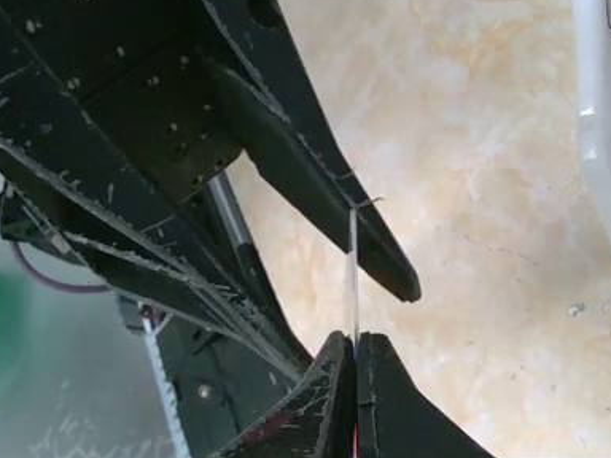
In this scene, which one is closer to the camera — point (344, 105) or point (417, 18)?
point (417, 18)

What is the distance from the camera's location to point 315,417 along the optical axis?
0.10m

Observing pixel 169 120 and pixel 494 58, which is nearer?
pixel 169 120

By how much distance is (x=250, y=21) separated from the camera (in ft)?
0.54

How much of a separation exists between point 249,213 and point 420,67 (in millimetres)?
169

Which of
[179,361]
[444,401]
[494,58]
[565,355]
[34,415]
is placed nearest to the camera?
[565,355]

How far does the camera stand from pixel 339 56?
48.4cm

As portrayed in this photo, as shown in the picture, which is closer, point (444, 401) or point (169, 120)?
point (169, 120)

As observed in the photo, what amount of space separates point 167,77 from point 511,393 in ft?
0.77

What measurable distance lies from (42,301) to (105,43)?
0.60 metres

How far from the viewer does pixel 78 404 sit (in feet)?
2.03

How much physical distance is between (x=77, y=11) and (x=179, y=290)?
7.6 cm

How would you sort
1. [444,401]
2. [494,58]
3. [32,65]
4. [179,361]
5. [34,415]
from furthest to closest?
[34,415] → [179,361] → [494,58] → [444,401] → [32,65]

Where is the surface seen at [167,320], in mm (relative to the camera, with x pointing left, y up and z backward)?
(105, -72, -550)

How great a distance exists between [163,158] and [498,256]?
0.699 ft

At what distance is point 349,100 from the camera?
18.35 inches

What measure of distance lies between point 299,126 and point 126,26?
0.159 feet

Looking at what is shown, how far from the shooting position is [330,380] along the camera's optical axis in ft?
0.36

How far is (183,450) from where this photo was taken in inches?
19.77

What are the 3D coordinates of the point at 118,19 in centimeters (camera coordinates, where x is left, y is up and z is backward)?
(4.4, 5.0, -17.0)

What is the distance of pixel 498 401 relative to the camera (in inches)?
13.21

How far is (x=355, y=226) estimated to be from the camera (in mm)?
170

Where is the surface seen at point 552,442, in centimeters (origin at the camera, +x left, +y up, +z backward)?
(-11.7, -10.1, -31.0)
